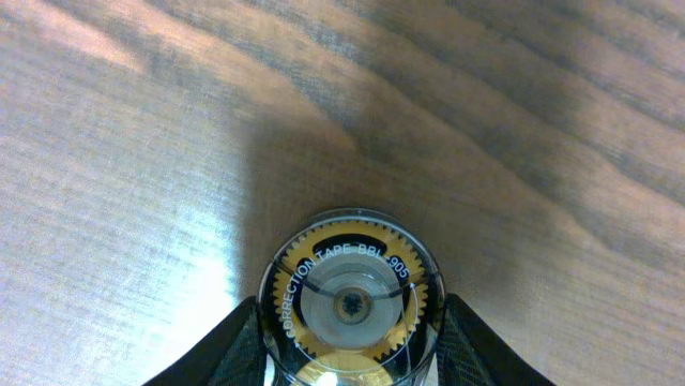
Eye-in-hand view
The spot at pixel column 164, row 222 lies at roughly 99 mm from the camera.
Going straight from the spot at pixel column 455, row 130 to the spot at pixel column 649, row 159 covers 56 mm.
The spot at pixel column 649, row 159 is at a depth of 98 mm.
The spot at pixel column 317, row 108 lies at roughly 95 mm from the camera.
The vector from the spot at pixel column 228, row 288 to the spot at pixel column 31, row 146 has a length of 67 mm.
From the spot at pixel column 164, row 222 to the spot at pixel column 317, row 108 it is 54 mm.
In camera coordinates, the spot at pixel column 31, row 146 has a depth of 96 mm.
